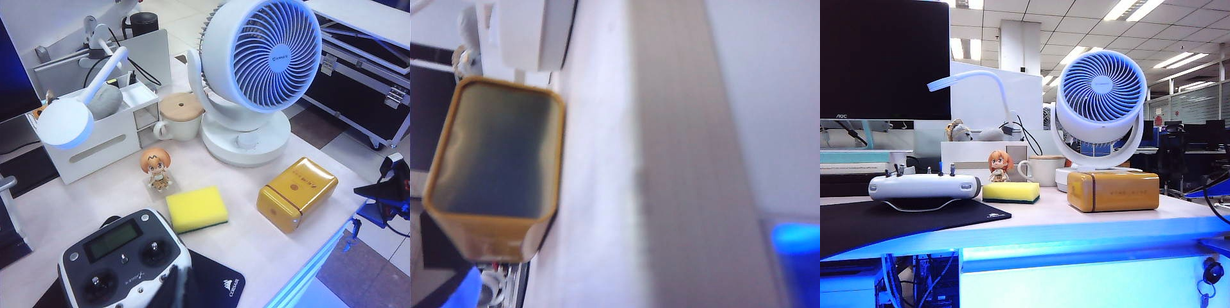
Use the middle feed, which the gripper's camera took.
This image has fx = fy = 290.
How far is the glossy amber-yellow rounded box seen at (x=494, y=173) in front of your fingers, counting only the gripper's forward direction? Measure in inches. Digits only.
2.3
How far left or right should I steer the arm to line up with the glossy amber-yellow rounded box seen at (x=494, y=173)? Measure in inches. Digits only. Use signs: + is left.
2.2
